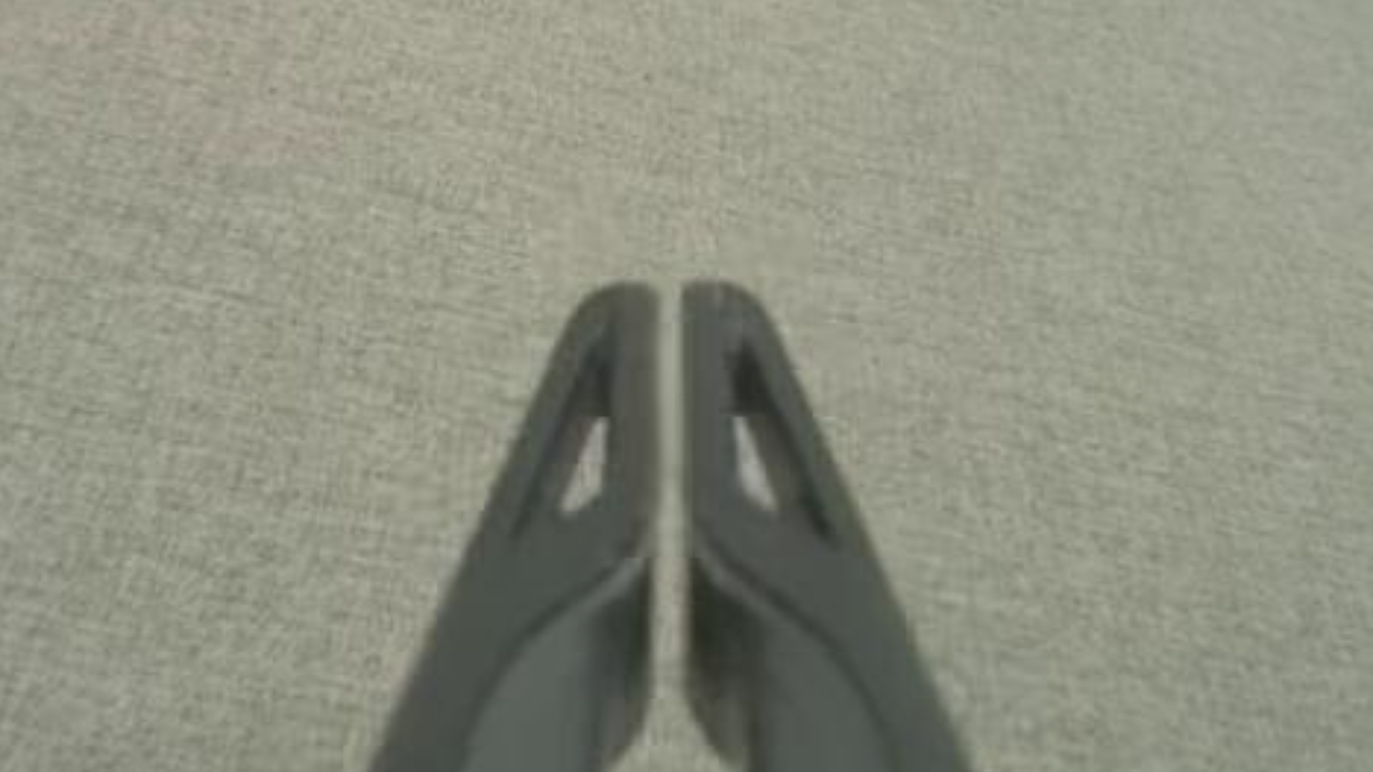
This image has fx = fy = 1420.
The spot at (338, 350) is 0.0 cm above the table.
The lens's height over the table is 16.0 cm.
